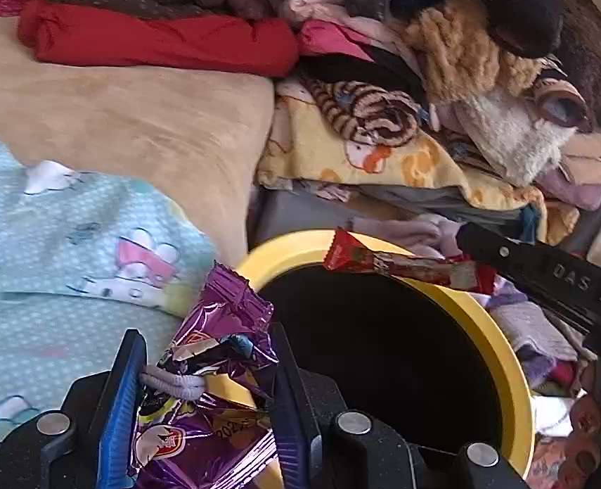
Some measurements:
From this vantage point, how far off is the spot at pixel x=178, y=316? (Unit: centimeters) approx. 28.8 centimetres
How far away from the viewer does the spot at pixel x=220, y=238 sit? (Unit: centimeters) approx. 42.2 centimetres
Q: distance between the spot at pixel x=190, y=194 and the spot at pixel x=178, y=316? (Unit: centimeters) approx. 16.9 centimetres
Compute the depth of the spot at pixel x=190, y=194 in camera coordinates. (Unit: centimeters) approx. 42.2 centimetres
